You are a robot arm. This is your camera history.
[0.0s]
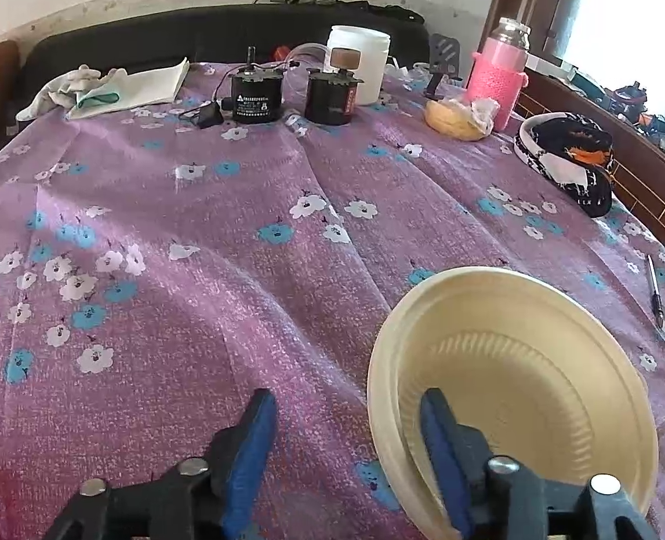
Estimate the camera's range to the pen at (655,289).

26.6 cm

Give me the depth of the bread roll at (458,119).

41.7 cm

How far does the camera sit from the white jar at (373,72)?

43.5 cm

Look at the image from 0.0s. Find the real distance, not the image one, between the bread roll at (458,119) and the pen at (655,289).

32.0 cm

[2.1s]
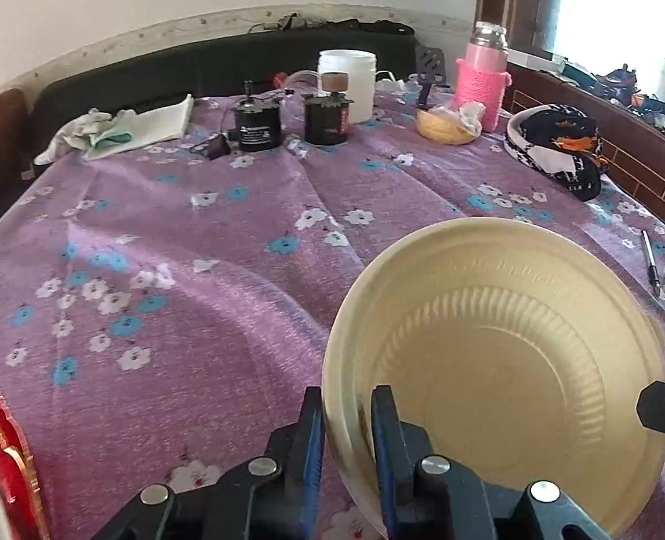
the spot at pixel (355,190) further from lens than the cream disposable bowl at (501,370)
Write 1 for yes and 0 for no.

1

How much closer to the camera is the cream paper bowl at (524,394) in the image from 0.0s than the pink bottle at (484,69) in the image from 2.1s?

30.0 cm

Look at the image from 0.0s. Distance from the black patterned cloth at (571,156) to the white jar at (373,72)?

29.0 cm

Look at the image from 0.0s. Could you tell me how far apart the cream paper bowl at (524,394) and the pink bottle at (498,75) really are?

47.1 cm

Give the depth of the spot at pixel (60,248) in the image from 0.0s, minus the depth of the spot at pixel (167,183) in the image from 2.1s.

-15.5 cm

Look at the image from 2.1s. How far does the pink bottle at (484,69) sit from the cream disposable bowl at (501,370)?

50.1 cm

